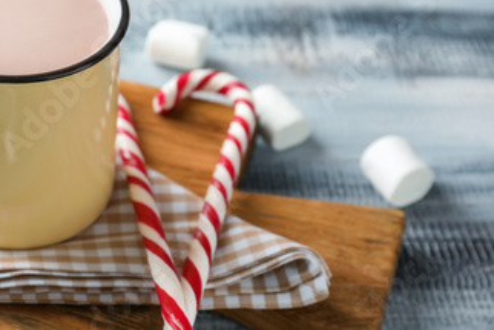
- Is the separation between the checkered cloth napkin and the camera under 100 cm?
A. No B. Yes
- B.
- Please report the distance between the lens and the yellow enamel mug.
A. 96.4 cm B. 49.0 cm C. 24.9 cm D. 12.6 cm
- B.
- What's the distance to the candy cane at pixel <212, 195> from the camera position?
A. 55.4 cm B. 18.7 cm C. 32.2 cm
- A.
- Find the distance between the surface at <14, 23> and the camera.
A. 50.6 cm B. 88.6 cm
- A.
- What's the z-distance of the surface at <398, 92> from the camera?
A. 142.1 cm B. 31.1 cm C. 66.5 cm
- C.
- From the camera, how far is the surface at <215, 5>?
A. 71.7 cm B. 33.3 cm C. 15.5 cm D. 7.2 cm
- A.
- is the surface at <43, 118> closer than 70 cm to the camera
A. No B. Yes
- B.
- I want to know how far the yellow enamel mug at pixel <2, 120> is from the checkered cloth napkin at pixel <71, 263>.
A. 12.9 cm B. 7.0 cm
- B.
